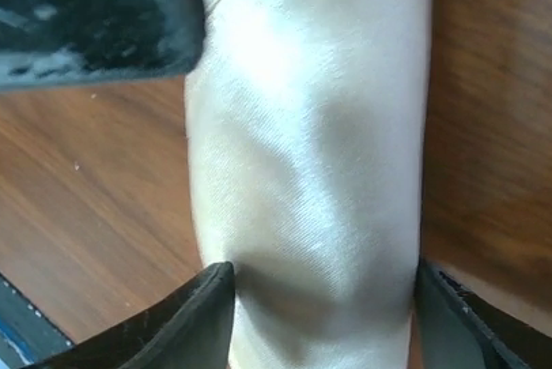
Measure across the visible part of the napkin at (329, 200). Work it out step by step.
Real size: about 6.2 cm
Opposite edges: (192, 200), (419, 200)
Size in the image = 419 - 192 = 227 px
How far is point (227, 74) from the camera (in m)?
0.12
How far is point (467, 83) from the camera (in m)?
0.13
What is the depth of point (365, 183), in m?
0.12
